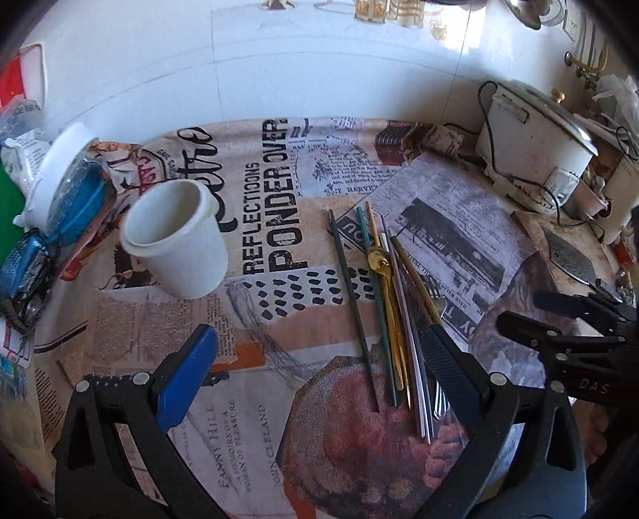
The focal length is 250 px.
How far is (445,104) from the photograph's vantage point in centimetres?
39.4

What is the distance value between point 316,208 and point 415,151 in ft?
0.882

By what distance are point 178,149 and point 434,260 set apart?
17.48 inches

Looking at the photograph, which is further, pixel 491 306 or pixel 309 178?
pixel 309 178

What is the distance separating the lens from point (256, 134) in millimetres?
369

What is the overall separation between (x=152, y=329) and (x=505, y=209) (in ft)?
1.845

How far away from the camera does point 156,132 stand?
0.328 meters

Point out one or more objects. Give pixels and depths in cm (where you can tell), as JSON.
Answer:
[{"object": "white lid", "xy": [60, 179]}, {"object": "gold spoon", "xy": [380, 261], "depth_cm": 26.3}, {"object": "empty white cup", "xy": [175, 239], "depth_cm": 16.3}]

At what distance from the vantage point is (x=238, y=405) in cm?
17.8

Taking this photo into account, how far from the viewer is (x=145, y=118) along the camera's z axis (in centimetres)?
29.9

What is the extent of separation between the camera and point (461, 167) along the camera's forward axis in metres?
0.422

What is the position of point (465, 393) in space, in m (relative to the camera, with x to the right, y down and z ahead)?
(0.053, 0.050, 0.068)

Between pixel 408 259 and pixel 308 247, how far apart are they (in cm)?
11.2

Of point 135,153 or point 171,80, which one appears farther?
point 135,153

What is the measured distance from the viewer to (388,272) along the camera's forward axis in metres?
0.255

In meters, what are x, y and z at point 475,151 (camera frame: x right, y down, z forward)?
(0.340, -0.233, 0.424)

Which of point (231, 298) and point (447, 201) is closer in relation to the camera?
point (231, 298)

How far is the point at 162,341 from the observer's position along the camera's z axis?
203 mm
